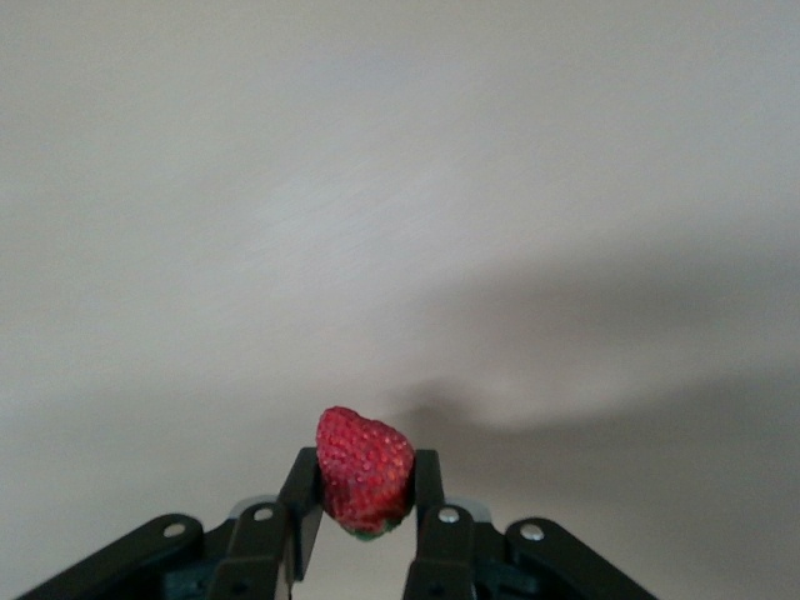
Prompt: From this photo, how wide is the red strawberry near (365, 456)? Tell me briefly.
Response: The estimated width of the red strawberry near (365, 456) is 2.6 cm.

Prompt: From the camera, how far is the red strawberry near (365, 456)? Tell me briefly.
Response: The red strawberry near (365, 456) lies at roughly 13.9 cm from the camera.

